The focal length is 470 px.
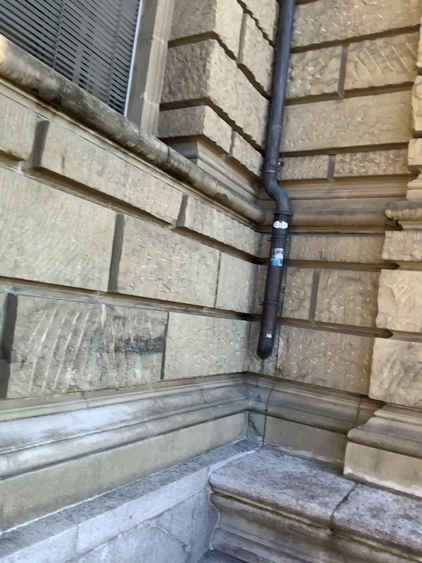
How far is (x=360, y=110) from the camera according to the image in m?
4.00

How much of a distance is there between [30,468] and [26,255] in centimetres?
91

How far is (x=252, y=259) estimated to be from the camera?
400 cm

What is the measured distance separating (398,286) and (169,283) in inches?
67.9

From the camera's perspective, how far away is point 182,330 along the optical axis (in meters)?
3.13

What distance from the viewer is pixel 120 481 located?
249 centimetres

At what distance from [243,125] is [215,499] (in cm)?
288

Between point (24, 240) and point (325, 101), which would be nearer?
point (24, 240)

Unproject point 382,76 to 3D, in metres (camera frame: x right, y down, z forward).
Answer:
(1.46, -1.68, 3.94)

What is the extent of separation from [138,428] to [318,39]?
12.3 feet

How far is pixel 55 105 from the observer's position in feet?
7.09

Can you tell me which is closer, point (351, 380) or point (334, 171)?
point (351, 380)

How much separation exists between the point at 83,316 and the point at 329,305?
7.23 ft

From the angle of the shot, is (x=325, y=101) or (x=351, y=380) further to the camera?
(x=325, y=101)

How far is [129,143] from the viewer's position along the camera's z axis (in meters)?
2.53

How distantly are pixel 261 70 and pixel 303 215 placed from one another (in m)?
1.32

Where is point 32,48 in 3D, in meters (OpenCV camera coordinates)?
(-1.07, -1.37, 2.82)

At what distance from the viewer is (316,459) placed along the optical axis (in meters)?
3.55

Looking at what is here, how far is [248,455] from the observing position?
135 inches

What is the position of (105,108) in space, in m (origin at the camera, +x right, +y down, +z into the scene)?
(-0.52, -0.84, 2.33)

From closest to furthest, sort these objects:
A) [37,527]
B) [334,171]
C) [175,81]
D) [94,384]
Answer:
[37,527]
[94,384]
[175,81]
[334,171]

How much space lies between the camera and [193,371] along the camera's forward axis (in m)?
3.27

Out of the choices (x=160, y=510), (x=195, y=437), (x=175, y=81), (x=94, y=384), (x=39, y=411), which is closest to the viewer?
(x=39, y=411)
